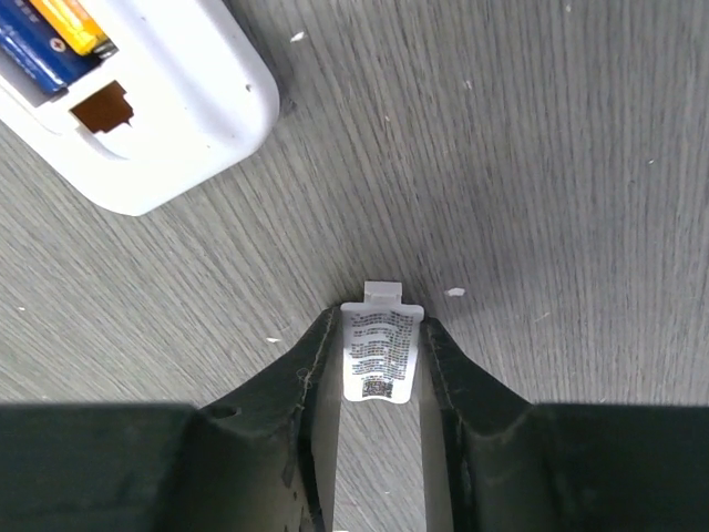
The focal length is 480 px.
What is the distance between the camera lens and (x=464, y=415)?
69 mm

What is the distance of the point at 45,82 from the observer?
89mm

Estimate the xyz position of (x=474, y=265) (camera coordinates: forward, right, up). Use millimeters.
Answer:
(134, 34, 0)

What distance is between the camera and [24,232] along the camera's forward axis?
13.7 centimetres

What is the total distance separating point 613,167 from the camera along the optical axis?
112mm

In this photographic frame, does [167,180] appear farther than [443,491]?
Yes

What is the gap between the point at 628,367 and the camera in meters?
0.159

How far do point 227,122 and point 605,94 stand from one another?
3.16 inches

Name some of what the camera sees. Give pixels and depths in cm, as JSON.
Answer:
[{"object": "orange battery", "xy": [81, 22], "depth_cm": 8.2}, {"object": "blue battery", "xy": [24, 39], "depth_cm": 8.5}, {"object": "small white labelled battery cover", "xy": [382, 353], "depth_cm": 15.2}, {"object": "remote", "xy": [174, 122], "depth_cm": 9.1}]

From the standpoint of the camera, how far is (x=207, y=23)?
85mm

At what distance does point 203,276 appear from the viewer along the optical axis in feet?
0.473

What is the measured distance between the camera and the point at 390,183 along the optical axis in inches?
4.70

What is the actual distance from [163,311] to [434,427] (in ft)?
0.336

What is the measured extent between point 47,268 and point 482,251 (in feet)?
0.414

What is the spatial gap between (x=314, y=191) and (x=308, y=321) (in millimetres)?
49

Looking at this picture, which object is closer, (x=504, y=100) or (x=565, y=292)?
(x=504, y=100)

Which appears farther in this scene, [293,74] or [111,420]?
[293,74]

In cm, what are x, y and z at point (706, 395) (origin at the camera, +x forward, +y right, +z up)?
(16.7, 13.1, -4.8)
